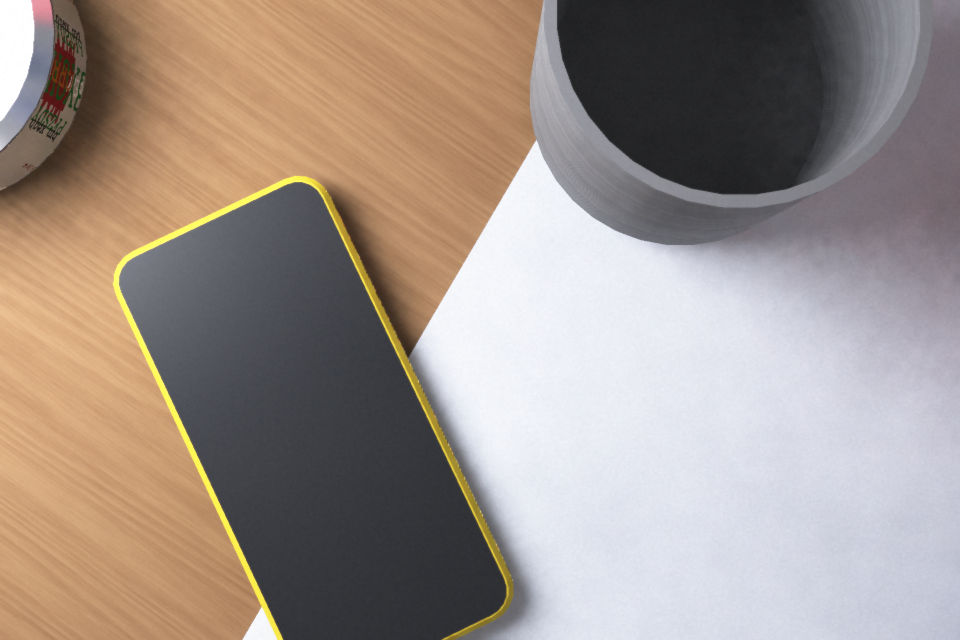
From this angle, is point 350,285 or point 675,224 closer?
point 675,224

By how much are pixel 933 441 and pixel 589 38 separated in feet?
0.521

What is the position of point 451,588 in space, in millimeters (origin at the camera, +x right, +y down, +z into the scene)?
(-8, 78, 334)

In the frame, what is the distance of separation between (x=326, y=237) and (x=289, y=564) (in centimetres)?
9.6

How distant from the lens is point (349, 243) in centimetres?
34.0

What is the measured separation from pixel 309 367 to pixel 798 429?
147 millimetres

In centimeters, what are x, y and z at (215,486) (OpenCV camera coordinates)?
(-7.7, 4.9, 33.6)

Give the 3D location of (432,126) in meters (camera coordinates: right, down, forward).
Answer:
(-0.014, -0.059, 0.350)

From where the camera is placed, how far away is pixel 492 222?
1.139 ft

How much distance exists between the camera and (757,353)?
0.345 m

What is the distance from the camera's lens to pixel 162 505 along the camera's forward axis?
0.345 meters

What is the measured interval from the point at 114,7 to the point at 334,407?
5.54 inches

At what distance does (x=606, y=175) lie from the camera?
0.285 meters

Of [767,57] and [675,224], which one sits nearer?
[675,224]

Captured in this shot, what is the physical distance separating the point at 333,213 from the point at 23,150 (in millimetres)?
90

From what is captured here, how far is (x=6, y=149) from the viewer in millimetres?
321

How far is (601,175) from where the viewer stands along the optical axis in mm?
289

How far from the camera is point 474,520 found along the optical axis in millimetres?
335

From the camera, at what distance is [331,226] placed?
0.339 metres

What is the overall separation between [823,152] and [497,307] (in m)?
0.104
